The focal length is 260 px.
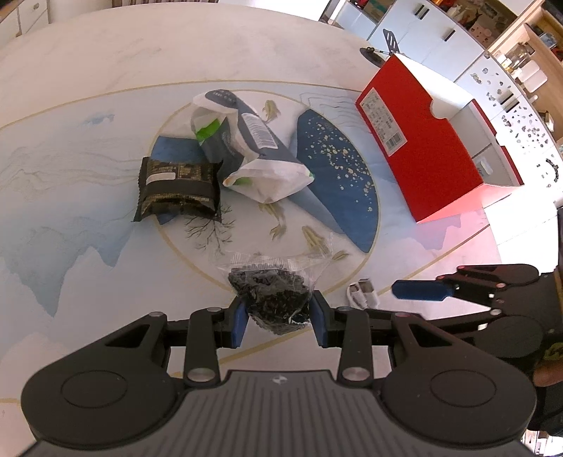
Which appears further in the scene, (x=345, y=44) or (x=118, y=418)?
(x=345, y=44)

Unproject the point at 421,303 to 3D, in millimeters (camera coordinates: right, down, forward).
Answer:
(157, 77, 253)

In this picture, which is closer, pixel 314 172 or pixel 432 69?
pixel 314 172

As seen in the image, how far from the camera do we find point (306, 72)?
0.343 meters

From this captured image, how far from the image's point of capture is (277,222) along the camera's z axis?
0.228 m

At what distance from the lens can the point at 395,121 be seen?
292 mm

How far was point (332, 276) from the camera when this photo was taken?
0.744ft

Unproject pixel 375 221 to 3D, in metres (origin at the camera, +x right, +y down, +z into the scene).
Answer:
(0.104, -0.013, 0.271)

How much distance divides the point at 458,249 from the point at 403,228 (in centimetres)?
12.3

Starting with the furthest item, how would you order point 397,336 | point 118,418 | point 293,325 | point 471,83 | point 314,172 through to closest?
point 471,83 → point 314,172 → point 293,325 → point 397,336 → point 118,418

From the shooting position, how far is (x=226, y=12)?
1.178 feet

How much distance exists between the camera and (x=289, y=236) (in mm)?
227

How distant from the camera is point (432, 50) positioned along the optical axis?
145.5 cm

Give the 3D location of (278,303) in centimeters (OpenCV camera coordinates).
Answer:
(0.0, 3.4, 12.7)

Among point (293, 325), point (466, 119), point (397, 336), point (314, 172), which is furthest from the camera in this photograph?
point (466, 119)

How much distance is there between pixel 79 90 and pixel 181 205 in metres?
0.217

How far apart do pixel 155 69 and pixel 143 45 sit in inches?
2.93

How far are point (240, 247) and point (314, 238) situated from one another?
2.69 inches

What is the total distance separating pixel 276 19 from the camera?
403 millimetres

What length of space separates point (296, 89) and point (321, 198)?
0.560ft

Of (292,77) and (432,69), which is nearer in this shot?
(292,77)

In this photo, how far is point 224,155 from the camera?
20.7cm

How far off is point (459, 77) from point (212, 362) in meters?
2.243
